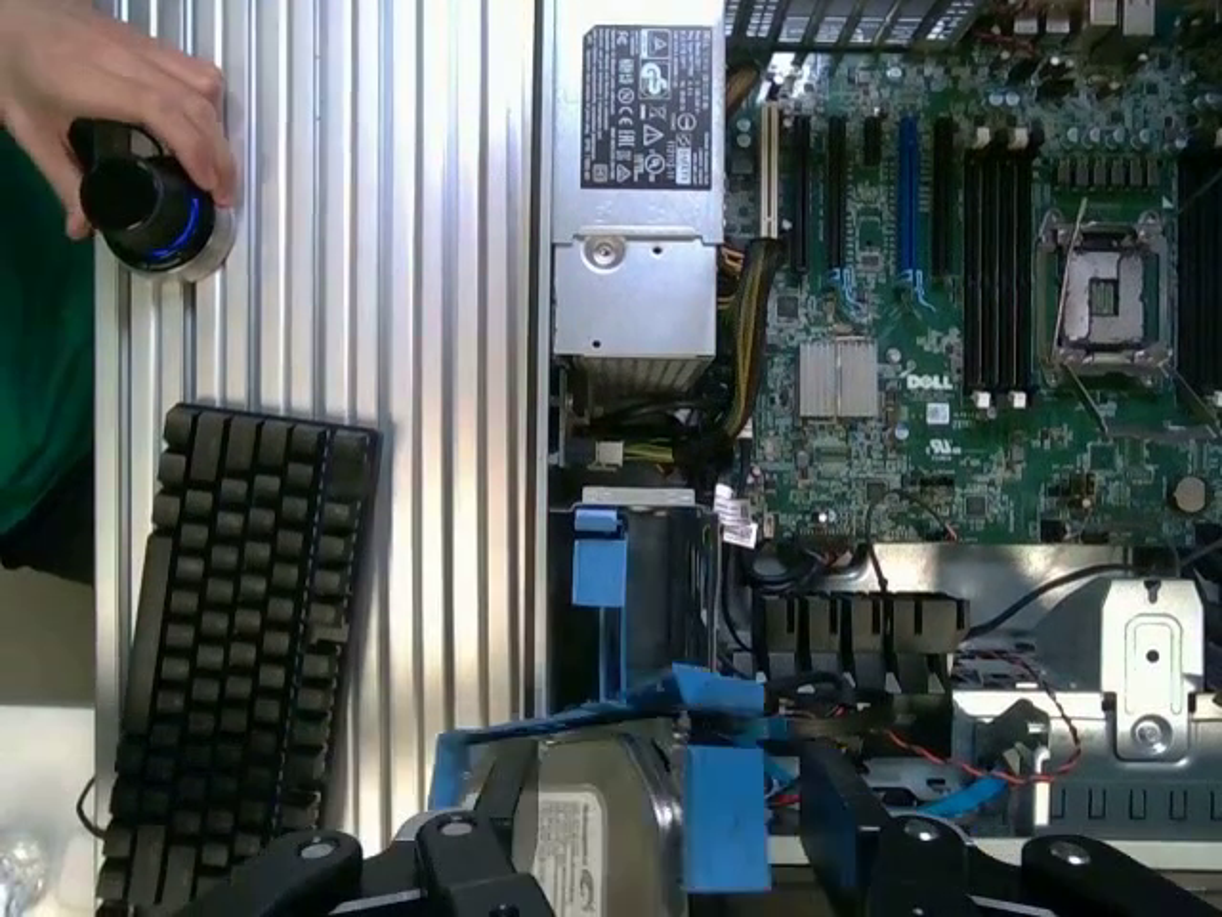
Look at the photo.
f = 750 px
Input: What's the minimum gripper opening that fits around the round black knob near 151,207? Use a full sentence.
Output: For the round black knob near 151,207, the width is 6.0 centimetres.
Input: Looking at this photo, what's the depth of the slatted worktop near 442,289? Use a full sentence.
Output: The camera sees the slatted worktop near 442,289 at a depth of 45.3 centimetres.
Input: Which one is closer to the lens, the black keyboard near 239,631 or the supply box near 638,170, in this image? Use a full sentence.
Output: Between the black keyboard near 239,631 and the supply box near 638,170, the one more in the foreground is the supply box.
